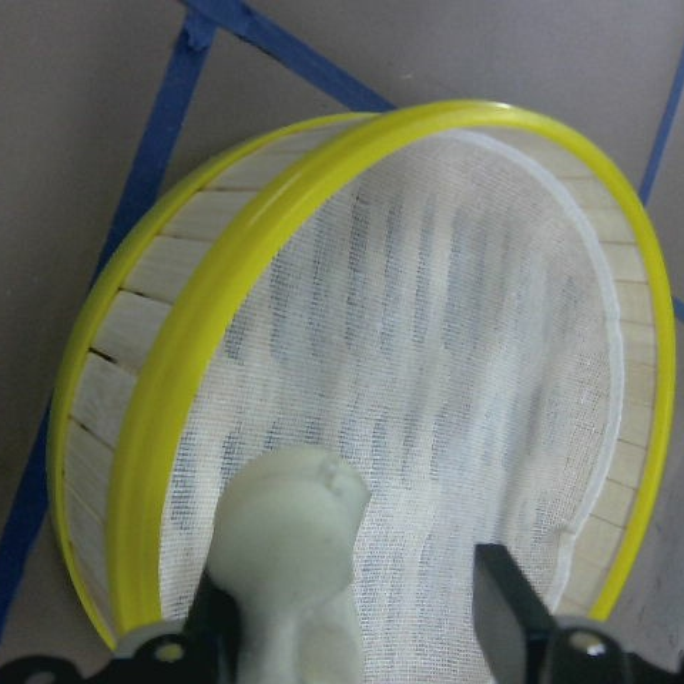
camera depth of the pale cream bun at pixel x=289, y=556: 138 mm.
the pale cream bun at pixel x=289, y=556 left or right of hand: Left.
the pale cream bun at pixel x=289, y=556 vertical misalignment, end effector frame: Up by 15 mm.
